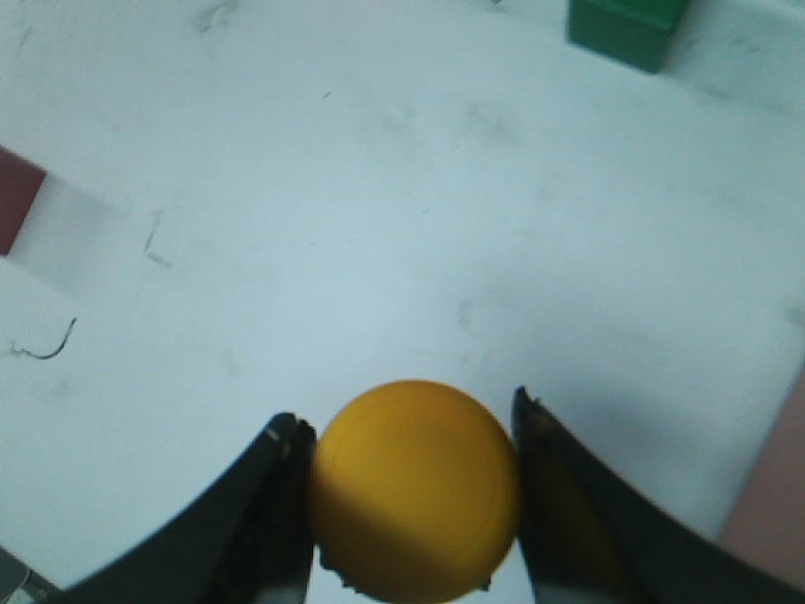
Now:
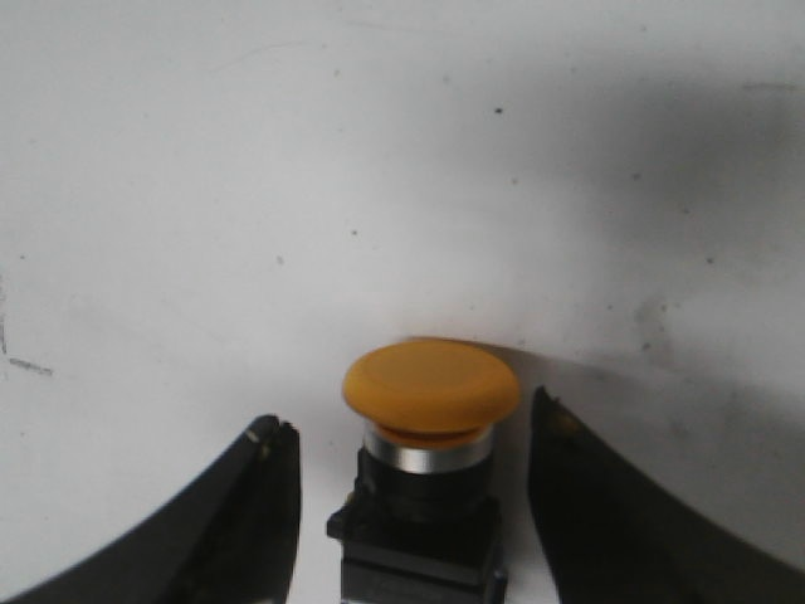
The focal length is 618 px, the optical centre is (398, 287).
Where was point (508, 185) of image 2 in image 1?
[420, 241]
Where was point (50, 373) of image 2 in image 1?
[169, 266]
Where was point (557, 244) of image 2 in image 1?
[433, 271]
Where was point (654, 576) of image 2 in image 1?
on the gripper
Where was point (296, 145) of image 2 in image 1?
[337, 198]
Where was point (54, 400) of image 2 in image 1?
[165, 283]
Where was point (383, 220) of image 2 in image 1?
[364, 241]
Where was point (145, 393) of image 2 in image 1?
[218, 291]
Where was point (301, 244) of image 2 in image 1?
[324, 241]
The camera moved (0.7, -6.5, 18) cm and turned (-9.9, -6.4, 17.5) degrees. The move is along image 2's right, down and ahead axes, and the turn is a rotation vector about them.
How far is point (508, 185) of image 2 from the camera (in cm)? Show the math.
Match in image 1: (420, 241)
Lens distortion: small
Without the rotation = (420, 241) rotated by (9.9, 6.4, -17.5) degrees = (458, 116)
Shift in y = 116 - 185 = -69 px
Pixels from centre = 116 - 287 = -171 px
Depth = (focal length * move down - pixels from centre * move ahead) / shift = (618 * (-6.5) - (-171) * 18) / (-69) = (-4017 - (-3078)) / (-69) = -939 / (-69) = 13.6 cm
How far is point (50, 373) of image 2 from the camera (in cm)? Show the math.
Match in image 1: (169, 266)
Lens distortion: small
Without the rotation = (169, 266) rotated by (9.9, 6.4, -17.5) degrees = (230, 220)
Shift in x = 230 - 50 = 180 px
Pixels from centre = 230 - 398 = -168 px
Depth = (focal length * move right - pixels from centre * move ahead) / shift = (618 * 0.7 - (-168) * 18) / 180 = (432.6 - (-3024)) / 180 = 3456.6 / 180 = 19.2 cm
